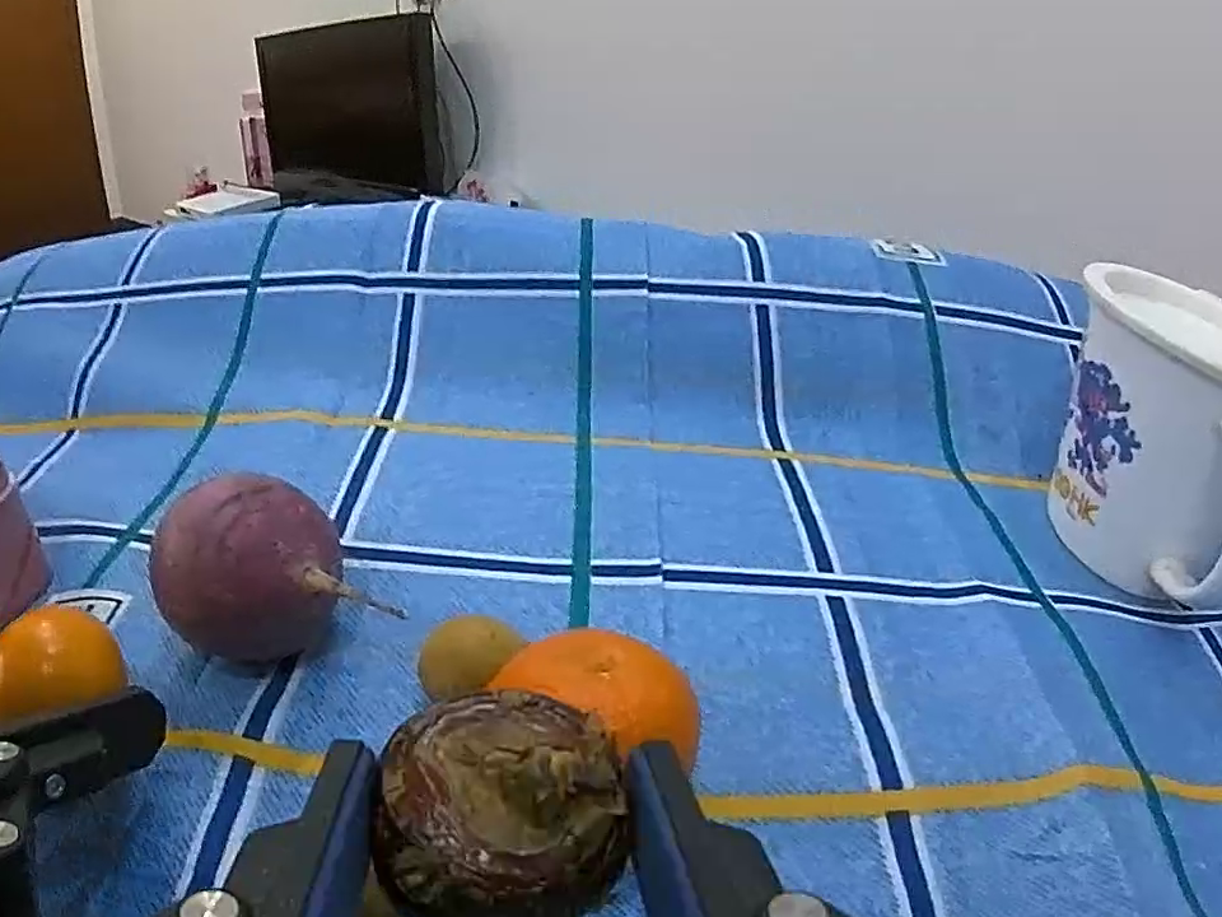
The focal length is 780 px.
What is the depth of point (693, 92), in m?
1.193
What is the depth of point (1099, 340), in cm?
19.6
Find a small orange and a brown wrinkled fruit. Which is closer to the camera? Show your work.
Small orange: at (624, 682), depth ≈ 15.4 cm
Brown wrinkled fruit: at (503, 796), depth ≈ 10.6 cm
Comparison: 10.6 < 15.4
Closer to the camera: brown wrinkled fruit
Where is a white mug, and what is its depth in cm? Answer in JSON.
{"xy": [1161, 497], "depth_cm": 18.9}
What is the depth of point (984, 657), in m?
0.189
